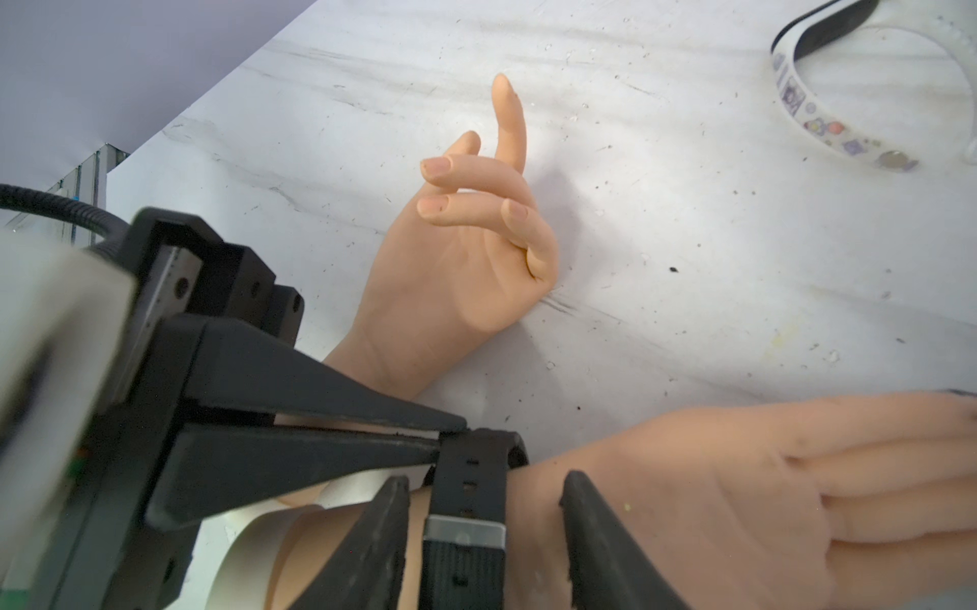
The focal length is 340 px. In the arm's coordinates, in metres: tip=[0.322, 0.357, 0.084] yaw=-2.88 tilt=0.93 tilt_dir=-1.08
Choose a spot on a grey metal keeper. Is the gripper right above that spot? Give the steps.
Grey metal keeper: at (464, 532)
Spot straight below the gripper: (484, 494)
Gap right in the picture ≈ -0.004 m
Gap up in the picture ≈ -0.008 m
Picture right, in the arm's axes = (cos(yaw), sin(yaw)) = (cos(-2.88), sin(-2.88)) = (-0.966, -0.259)
Picture up, in the arm's axes = (-sin(yaw), cos(yaw)) = (0.259, -0.966)
Move = gap right * picture right + gap up * picture up = -0.004 * (-0.966, -0.259) + (-0.008) * (0.259, -0.966) = (0.002, 0.009) m
Goal = tip + move = (0.322, 0.357) + (0.002, 0.009) = (0.324, 0.366) m
Length of the move = sqrt(0.002^2 + 0.009^2) = 0.009 m
Lined up (within 0.02 m)? 0.009 < 0.02, so yes
